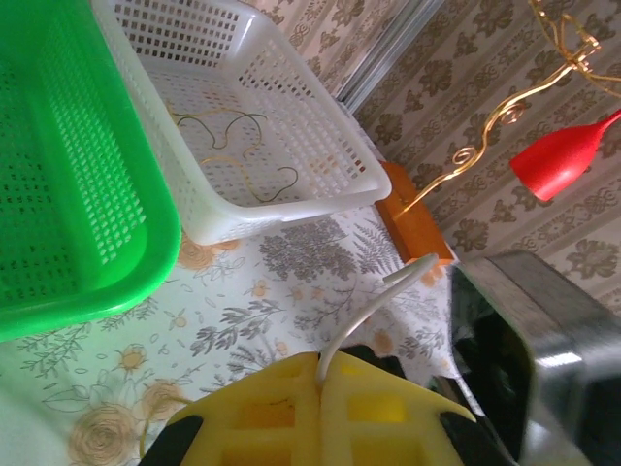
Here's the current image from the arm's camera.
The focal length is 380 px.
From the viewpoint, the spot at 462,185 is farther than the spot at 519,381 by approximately 63.5 cm.
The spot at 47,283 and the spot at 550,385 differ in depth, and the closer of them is the spot at 550,385.
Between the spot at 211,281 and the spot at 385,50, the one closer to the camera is the spot at 211,281.
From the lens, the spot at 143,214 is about 26.4 cm away.
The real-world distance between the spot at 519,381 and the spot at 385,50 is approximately 78.7 cm.
